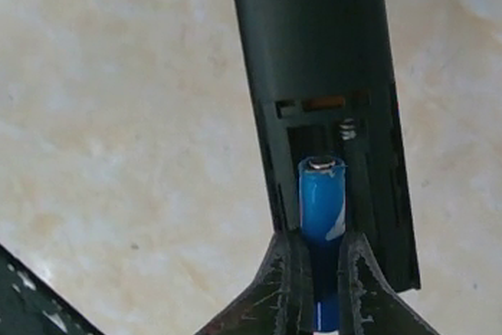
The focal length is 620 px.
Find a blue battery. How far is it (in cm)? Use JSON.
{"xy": [322, 170], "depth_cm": 14.0}
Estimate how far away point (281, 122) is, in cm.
16.8
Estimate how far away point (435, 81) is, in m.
0.298
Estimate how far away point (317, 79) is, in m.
0.164
